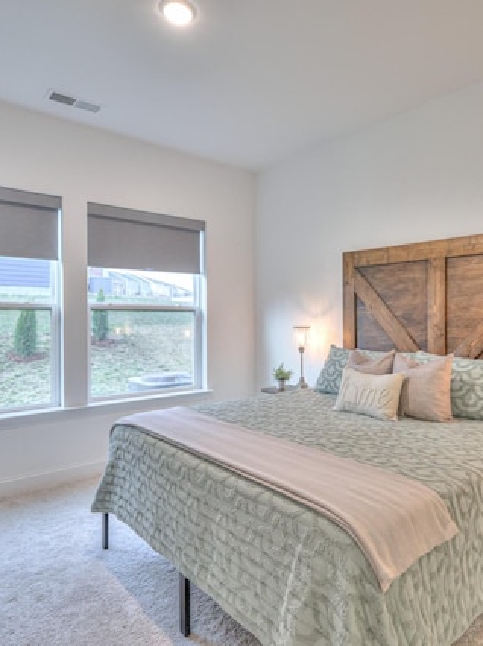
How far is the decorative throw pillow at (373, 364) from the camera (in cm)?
293.6
